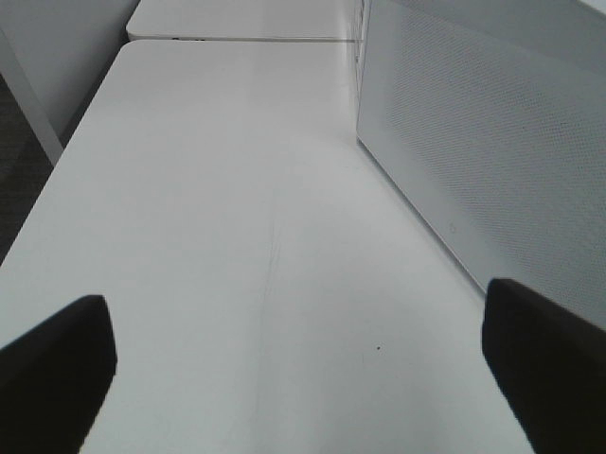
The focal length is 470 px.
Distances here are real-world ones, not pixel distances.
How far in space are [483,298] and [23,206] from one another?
1.47 metres

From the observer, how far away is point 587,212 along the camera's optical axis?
0.928 feet

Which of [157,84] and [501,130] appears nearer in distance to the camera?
[501,130]

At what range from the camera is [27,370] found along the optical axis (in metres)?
0.09

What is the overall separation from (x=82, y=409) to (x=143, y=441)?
10.72 inches

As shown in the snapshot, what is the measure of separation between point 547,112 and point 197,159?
0.37 metres

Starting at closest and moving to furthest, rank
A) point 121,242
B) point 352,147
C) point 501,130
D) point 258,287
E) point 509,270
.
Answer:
point 501,130, point 509,270, point 258,287, point 121,242, point 352,147

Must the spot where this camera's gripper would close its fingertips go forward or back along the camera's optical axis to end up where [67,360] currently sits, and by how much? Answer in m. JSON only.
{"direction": "back", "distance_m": 0.021}

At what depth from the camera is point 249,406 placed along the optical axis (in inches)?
13.97

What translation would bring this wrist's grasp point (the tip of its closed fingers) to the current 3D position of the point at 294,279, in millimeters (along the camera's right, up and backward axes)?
(-6, -36, -310)

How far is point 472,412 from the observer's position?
350 mm

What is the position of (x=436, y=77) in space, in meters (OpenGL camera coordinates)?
(0.109, 0.104, -0.378)

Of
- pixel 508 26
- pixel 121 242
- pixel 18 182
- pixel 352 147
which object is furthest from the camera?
pixel 18 182

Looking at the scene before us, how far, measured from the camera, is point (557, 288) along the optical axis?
32.7cm

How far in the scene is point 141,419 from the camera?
0.35 meters

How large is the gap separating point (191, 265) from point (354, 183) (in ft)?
0.64

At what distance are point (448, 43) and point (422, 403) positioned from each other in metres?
0.27

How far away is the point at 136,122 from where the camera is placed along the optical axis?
1.930 feet

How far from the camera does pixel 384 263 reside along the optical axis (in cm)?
44.2

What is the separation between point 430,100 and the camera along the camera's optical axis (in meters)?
0.40

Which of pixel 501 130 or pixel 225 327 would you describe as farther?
pixel 225 327

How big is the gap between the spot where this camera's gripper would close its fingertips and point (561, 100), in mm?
236

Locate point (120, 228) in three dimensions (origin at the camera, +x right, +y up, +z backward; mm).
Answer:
(-182, -22, -473)

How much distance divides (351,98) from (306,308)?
0.32 metres

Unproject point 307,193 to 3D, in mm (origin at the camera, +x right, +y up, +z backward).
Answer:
(7, 14, -504)

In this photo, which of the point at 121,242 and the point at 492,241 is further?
the point at 121,242

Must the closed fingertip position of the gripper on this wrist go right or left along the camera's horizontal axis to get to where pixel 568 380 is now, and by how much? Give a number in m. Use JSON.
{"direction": "right", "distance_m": 0.051}
